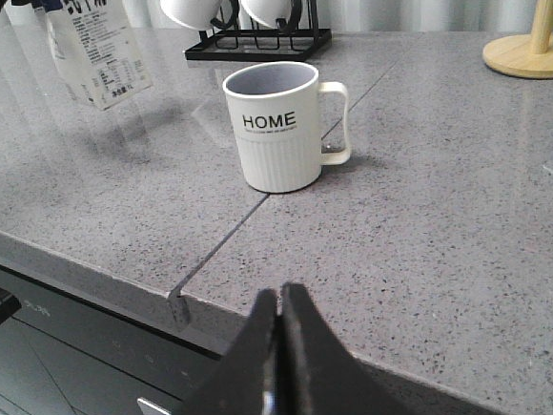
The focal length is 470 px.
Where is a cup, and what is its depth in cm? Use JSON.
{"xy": [273, 96], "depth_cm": 36.4}
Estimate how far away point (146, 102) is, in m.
0.670
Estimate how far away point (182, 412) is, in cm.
6.7
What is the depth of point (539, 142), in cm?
43.6
